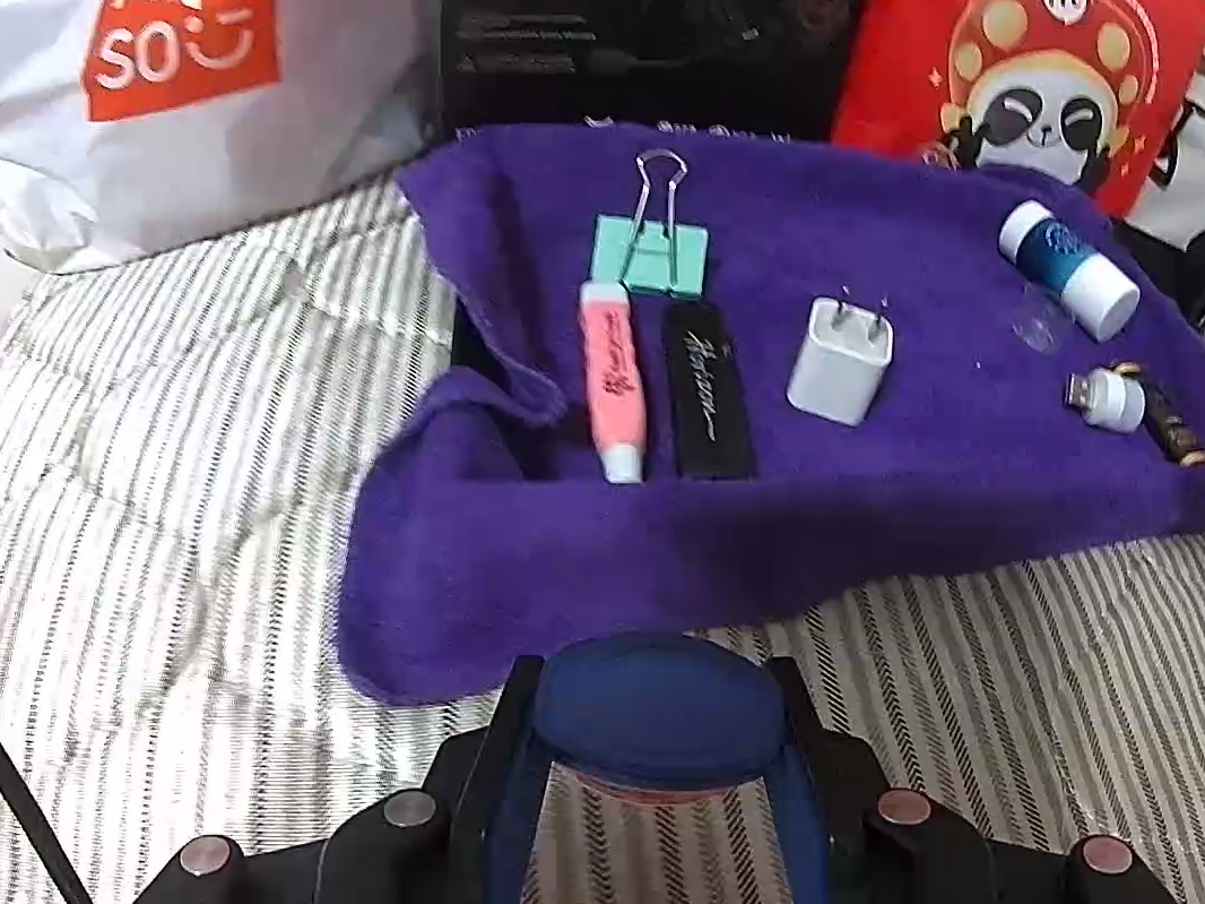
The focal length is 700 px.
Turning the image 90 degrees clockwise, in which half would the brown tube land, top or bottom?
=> bottom
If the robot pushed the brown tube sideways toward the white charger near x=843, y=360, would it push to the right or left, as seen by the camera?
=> left
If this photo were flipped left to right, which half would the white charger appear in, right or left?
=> left
